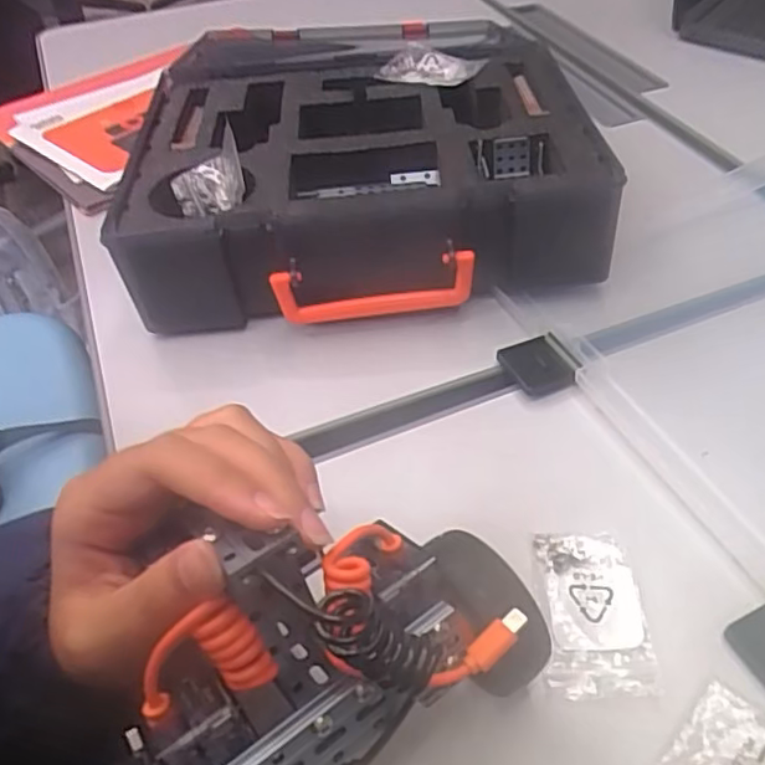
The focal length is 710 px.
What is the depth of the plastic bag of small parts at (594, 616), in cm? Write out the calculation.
Edge pixels: (592, 535), (592, 699)
Physical size ≈ 7.3 cm
Apparent size = 699 − 535 = 164 px
Distance = focal length × physical size ÷ apparent size = 710 × 7.3 ÷ 164 = 31.6 cm
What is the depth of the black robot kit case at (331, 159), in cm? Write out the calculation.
Edge pixels: (101, 228), (627, 175)
Physical size ≈ 37.7 cm
Apparent size = √((627 − 101)² + (228 − 175)²) = 529 px
Distance = focal length × physical size ÷ apparent size = 710 × 37.7 ÷ 529 = 50.6 cm
